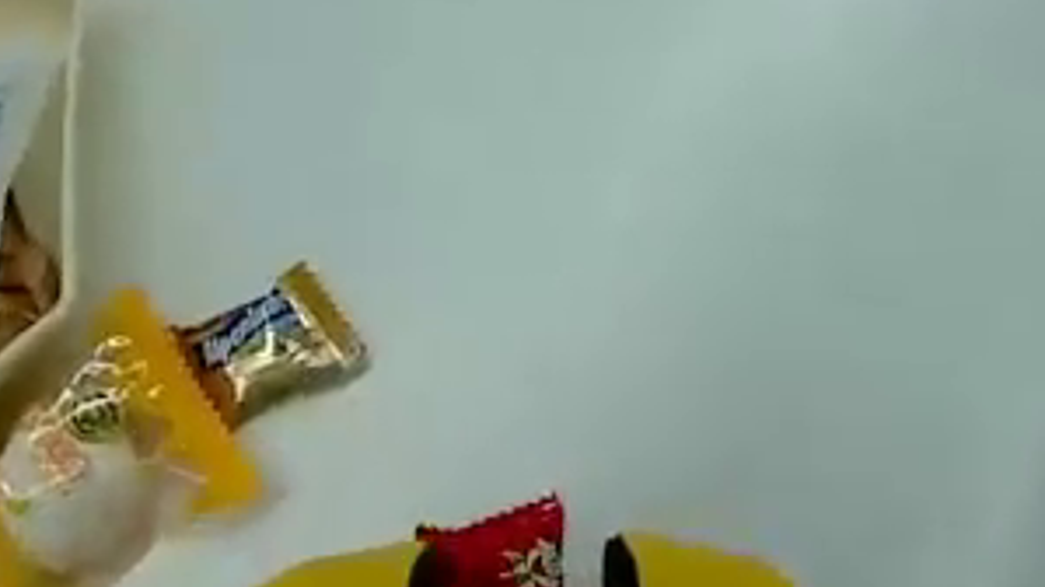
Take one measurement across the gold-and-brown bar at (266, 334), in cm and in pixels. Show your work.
Actual size ≈ 2.3 cm
Edge pixels: (248, 301), (298, 393)
Size in the image = √((298 − 248)² + (393 − 301)²) = 105 px
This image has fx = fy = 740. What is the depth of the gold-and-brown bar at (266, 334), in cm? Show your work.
Distance = focal length × actual size ÷ size in the image = 740 × 2.3 ÷ 105 = 16.2 cm
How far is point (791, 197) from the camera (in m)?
0.212
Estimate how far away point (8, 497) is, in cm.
10.9
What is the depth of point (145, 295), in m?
0.147
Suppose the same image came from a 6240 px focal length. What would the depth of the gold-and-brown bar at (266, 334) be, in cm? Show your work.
Distance = focal length × actual size ÷ size in the image = 6240 × 2.3 ÷ 105 = 136.7 cm
